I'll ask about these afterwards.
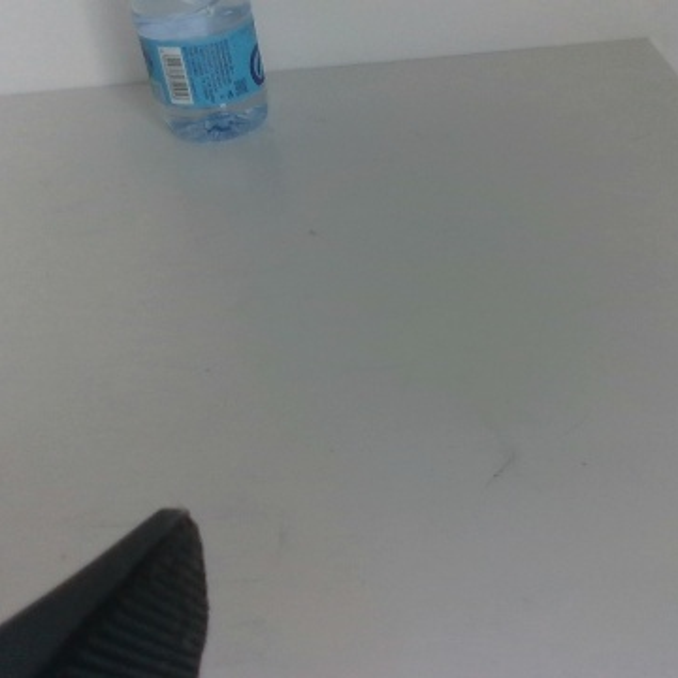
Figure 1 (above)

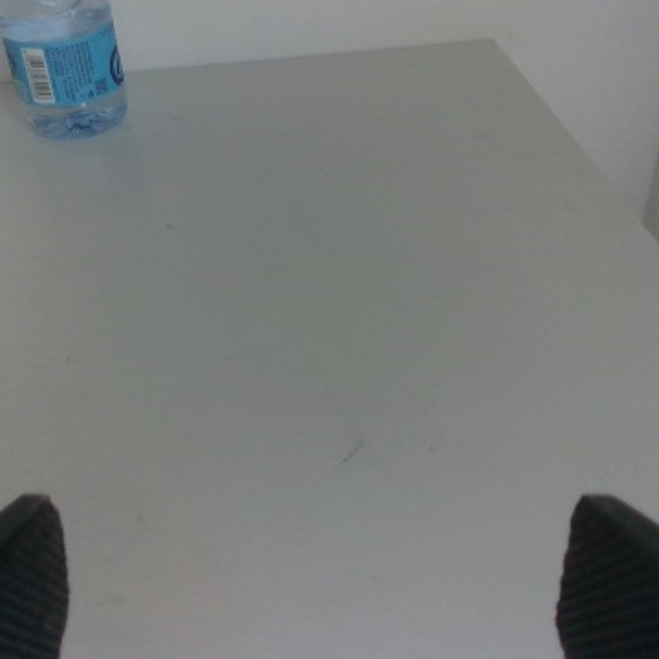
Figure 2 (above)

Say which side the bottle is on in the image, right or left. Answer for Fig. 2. left
